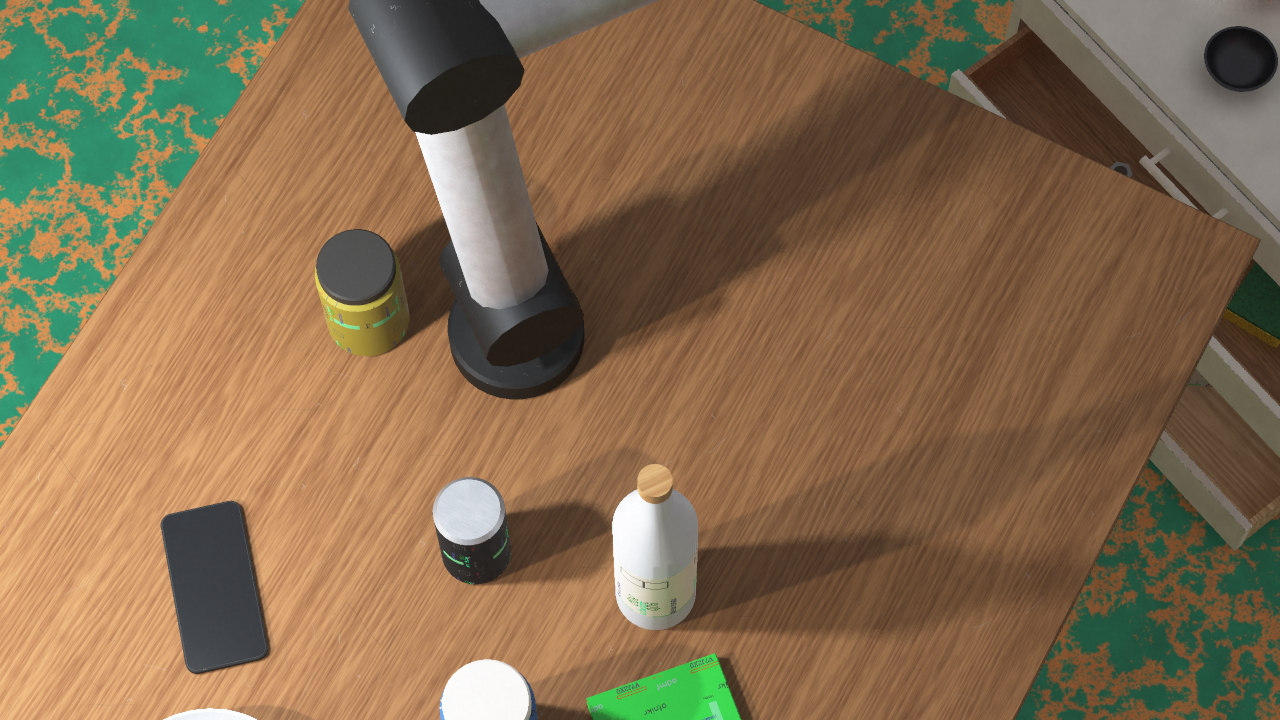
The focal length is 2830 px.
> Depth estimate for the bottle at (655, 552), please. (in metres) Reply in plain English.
From the lens, the bottle at (655, 552) is about 2.47 metres away.
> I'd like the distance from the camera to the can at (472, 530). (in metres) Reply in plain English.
Along the camera's viewing axis, the can at (472, 530) is 2.56 metres out.
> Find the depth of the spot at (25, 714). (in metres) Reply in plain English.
From the viewpoint of this photo, the spot at (25, 714) is 2.63 metres away.
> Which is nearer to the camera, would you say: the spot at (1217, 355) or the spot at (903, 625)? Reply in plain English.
Of the spot at (1217, 355) and the spot at (903, 625), nearest the camera position is the spot at (903, 625).
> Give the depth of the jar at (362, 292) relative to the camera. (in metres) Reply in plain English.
The jar at (362, 292) is at a depth of 2.64 metres.
